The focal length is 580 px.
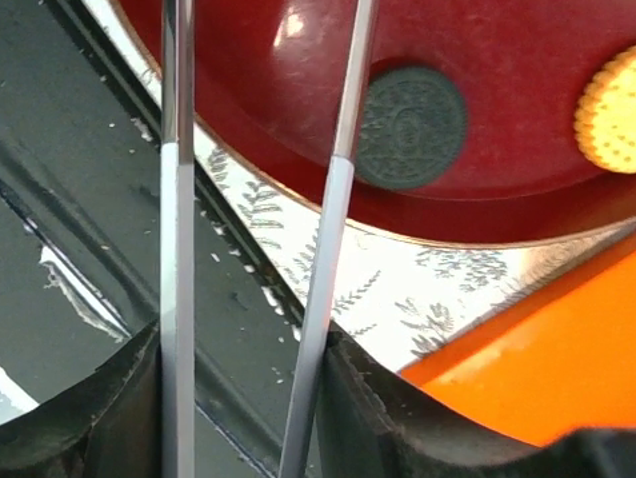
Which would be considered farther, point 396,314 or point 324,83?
point 396,314

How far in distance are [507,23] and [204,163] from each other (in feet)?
0.393

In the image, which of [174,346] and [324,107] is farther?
[324,107]

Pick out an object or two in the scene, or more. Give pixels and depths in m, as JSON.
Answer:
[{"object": "black cookie", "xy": [411, 127], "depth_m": 0.212}]

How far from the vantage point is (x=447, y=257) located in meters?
0.260

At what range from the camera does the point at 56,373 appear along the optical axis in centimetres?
24.3

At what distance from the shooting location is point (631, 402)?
0.316 metres

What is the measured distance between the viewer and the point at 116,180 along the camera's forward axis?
0.216 m

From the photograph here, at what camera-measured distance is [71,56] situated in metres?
0.194

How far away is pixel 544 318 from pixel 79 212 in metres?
0.213

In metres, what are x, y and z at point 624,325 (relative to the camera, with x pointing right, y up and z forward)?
(0.145, -0.041, 0.292)

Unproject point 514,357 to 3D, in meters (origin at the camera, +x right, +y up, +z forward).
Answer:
(0.093, -0.057, 0.287)

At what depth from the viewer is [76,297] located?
230mm

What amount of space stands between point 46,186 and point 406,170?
0.136 metres

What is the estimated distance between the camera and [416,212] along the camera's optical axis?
0.743ft

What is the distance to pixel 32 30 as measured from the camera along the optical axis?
18.8 cm

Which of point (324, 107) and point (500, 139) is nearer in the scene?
point (324, 107)

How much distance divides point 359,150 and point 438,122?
2.9 cm
